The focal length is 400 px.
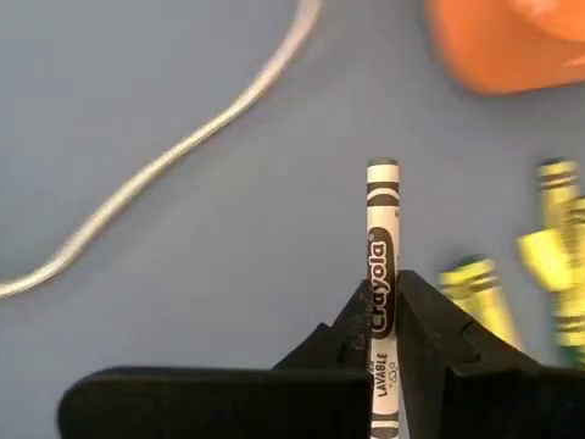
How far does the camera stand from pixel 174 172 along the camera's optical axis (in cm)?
15.8

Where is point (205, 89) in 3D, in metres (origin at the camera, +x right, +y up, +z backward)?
(-0.035, 0.052, -0.163)

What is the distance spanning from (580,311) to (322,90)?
0.142 m

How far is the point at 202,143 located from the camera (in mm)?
160

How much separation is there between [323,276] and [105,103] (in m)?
0.108

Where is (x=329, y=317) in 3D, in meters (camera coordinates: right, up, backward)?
(0.015, -0.038, -0.153)

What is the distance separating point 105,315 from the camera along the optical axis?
14.9cm

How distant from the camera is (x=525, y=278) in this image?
0.521 feet

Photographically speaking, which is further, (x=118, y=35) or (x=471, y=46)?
(x=118, y=35)

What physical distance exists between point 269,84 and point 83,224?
90 mm

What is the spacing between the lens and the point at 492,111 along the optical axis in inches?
6.65

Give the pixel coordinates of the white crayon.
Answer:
(380, 264)

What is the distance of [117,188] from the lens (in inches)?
6.12

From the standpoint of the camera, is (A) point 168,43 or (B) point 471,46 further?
(A) point 168,43

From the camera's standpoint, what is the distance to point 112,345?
0.486 feet

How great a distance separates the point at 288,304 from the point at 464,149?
100 millimetres

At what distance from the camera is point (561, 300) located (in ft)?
0.506

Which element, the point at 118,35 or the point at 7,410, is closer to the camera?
the point at 7,410
